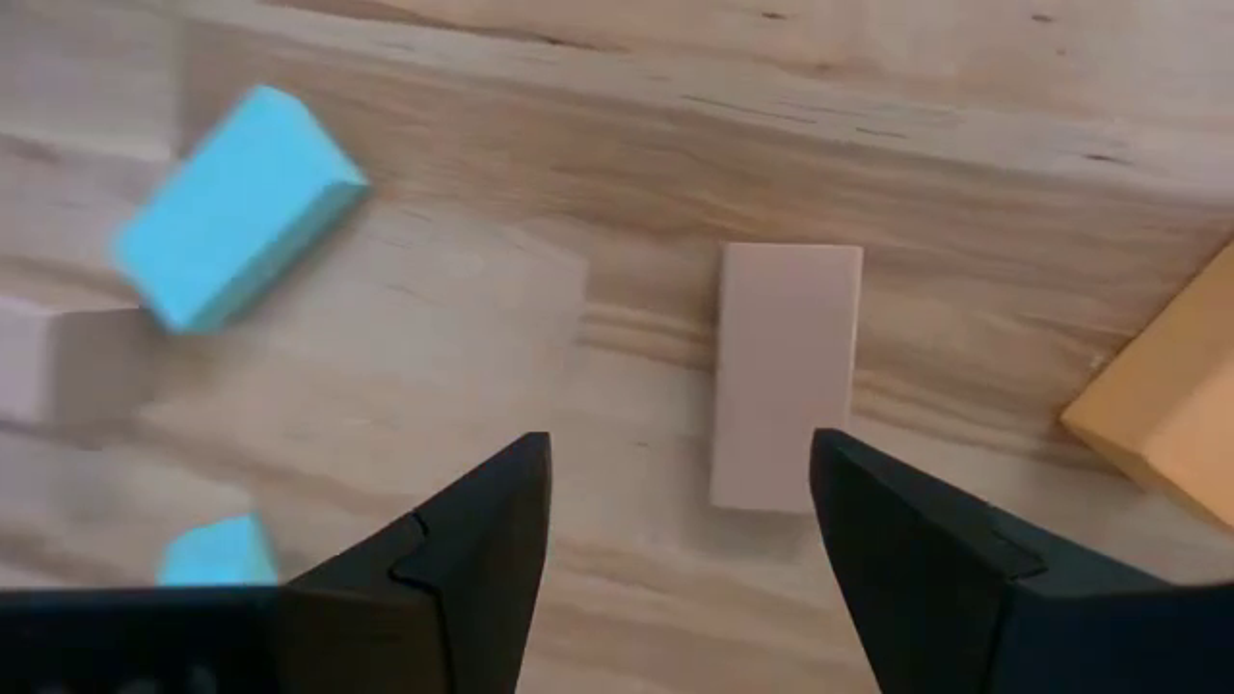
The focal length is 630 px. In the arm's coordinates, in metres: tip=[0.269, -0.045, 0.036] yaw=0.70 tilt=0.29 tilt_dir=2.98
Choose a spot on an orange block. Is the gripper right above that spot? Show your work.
Orange block: pixel (1167, 394)
Spot straight below the gripper: (710, 395)
Gap right in the image ≈ 0.088 m
Gap up in the image ≈ 0.008 m
Image right, in the arm's axes = (cos(yaw), sin(yaw)) = (cos(0.70), sin(0.70)) = (0.765, 0.644)
Image up, in the arm's axes = (-sin(yaw), cos(yaw)) = (-0.644, 0.765)
Move = gap right × image right + gap up × image up = 0.088 × (0.765, 0.644) + 0.008 × (-0.644, 0.765) = (0.062, 0.063) m
Goal = tip + move = (0.269, -0.045) + (0.062, 0.063) = (0.331, 0.018) m
Length of the move = √(0.062² + 0.063²) = 0.088 m
Lined up (within 0.02 m)? 0.088 ≥ 0.02, so no
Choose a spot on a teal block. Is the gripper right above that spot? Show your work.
Teal block: pixel (236, 209)
Spot straight below the gripper: (710, 395)
Gap right in the image ≈ -0.117 m
Gap up in the image ≈ 0.046 m
Image right, in the arm's axes = (cos(yaw), sin(yaw)) = (cos(0.70), sin(0.70)) = (0.765, 0.644)
Image up, in the arm's axes = (-sin(yaw), cos(yaw)) = (-0.644, 0.765)
Move = gap right × image right + gap up × image up = -0.117 × (0.765, 0.644) + 0.046 × (-0.644, 0.765) = (-0.119, -0.040) m
Goal = tip + move = (0.269, -0.045) + (-0.119, -0.040) = (0.150, -0.085) m
Length of the move = √((-0.119)² + (-0.040)²) = 0.126 m
Lined up (within 0.02 m)? 0.126 ≥ 0.02, so no
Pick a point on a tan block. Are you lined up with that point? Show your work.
Tan block: pixel (789, 376)
Spot straight below the gripper: (710, 395)
Gap right in the image ≈ 0.019 m
Gap up in the image ≈ 0.005 m
Image right, in the arm's axes = (cos(yaw), sin(yaw)) = (cos(0.70), sin(0.70)) = (0.765, 0.644)
Image up, in the arm's axes = (-sin(yaw), cos(yaw)) = (-0.644, 0.765)
Move = gap right × image right + gap up × image up = 0.019 × (0.765, 0.644) + 0.005 × (-0.644, 0.765) = (0.011, 0.016) m
Goal = tip + move = (0.269, -0.045) + (0.011, 0.016) = (0.280, -0.029) m
Length of the move = √(0.011² + 0.016²) = 0.019 m
Lined up (within 0.02 m)? 0.019 < 0.02, so yes
